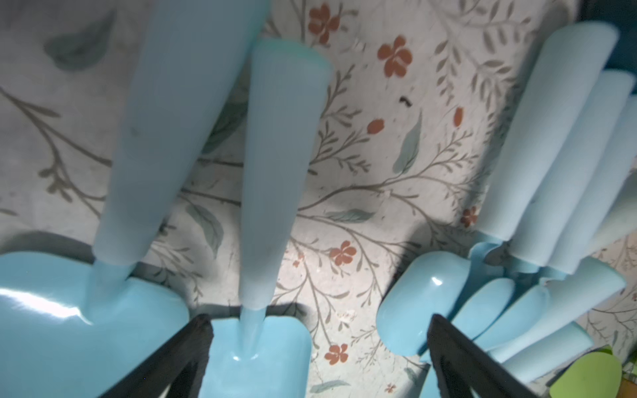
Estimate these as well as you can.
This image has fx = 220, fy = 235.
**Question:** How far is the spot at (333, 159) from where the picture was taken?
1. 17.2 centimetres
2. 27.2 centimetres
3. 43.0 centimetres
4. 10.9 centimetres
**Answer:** 4

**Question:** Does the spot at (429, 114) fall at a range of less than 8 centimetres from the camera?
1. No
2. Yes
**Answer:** 1

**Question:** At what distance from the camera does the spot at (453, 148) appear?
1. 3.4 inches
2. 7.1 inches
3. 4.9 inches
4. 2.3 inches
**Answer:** 3

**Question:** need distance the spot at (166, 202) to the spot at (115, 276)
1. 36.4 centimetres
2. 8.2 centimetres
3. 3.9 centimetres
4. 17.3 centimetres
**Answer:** 3

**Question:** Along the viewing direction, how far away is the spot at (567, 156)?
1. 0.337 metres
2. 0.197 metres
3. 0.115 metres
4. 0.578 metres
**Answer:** 3

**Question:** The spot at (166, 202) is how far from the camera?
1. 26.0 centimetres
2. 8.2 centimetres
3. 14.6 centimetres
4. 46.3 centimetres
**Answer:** 2

